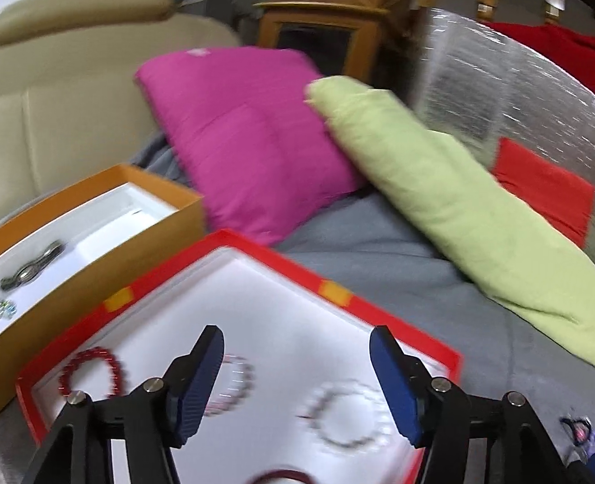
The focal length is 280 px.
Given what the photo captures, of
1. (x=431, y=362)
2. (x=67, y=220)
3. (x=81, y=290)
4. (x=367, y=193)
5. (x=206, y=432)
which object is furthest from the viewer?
(x=367, y=193)

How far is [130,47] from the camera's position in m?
0.398

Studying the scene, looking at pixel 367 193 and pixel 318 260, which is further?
pixel 367 193

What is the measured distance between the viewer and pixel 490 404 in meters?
0.060

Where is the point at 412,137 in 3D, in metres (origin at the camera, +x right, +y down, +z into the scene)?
(0.154, -0.141, 0.331)

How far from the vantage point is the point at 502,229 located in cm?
31.6

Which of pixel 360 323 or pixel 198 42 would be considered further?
pixel 198 42

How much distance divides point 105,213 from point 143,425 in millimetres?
351

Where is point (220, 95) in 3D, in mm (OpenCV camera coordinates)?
(-106, -206, 337)

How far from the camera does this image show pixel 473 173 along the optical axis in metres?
0.460

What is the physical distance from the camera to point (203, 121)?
324 mm

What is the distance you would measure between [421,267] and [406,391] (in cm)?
30.1

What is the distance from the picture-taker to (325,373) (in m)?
0.197

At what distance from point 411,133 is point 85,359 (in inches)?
17.39

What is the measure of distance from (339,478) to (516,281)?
338mm

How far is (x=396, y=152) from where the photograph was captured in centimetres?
33.0

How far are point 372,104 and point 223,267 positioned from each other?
28.5 centimetres

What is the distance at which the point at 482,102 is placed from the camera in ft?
2.201

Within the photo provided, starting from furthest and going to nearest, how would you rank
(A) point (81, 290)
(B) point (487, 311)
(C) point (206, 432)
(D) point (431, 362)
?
(B) point (487, 311)
(D) point (431, 362)
(A) point (81, 290)
(C) point (206, 432)

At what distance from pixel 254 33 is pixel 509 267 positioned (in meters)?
1.041

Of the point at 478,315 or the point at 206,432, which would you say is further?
the point at 478,315

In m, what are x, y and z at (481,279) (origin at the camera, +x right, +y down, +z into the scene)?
(0.256, 0.047, 0.322)

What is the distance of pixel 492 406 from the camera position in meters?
0.059
